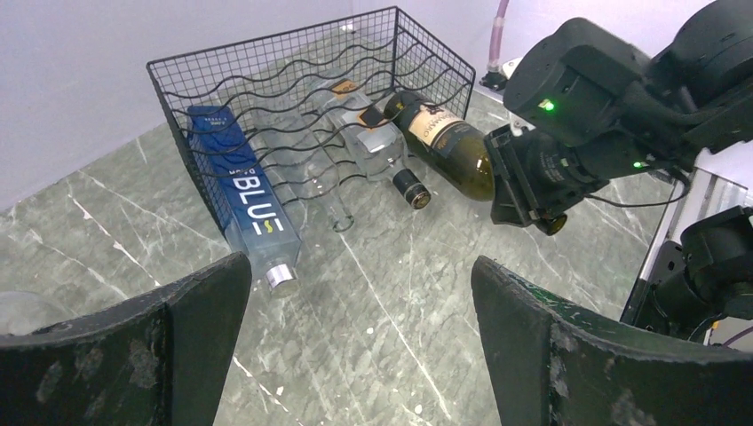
Q1. If I stand where the camera is, which way do I move my hand to go from the blue bottle at (255, 222) to the black cap at (406, 182), left or right?
A1. Right

Q2. If the robot exchanged the positions of the blue bottle at (255, 222) and the black cap at (406, 182), would the blue bottle at (255, 222) appear on the right or left of the black cap at (406, 182)?
A2. Right

